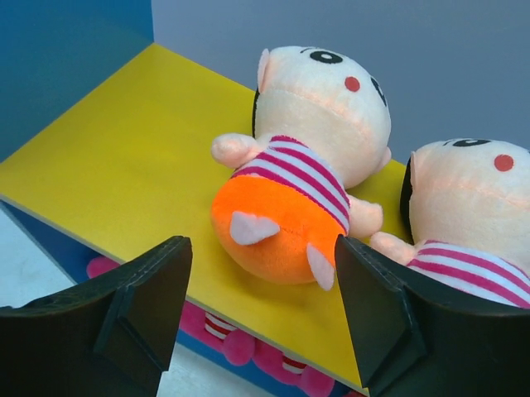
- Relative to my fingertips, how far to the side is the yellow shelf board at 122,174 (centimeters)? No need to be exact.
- 10 cm to the left.
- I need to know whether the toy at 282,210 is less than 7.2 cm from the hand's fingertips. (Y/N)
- Y.
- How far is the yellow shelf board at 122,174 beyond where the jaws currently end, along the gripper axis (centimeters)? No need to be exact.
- 9 cm.
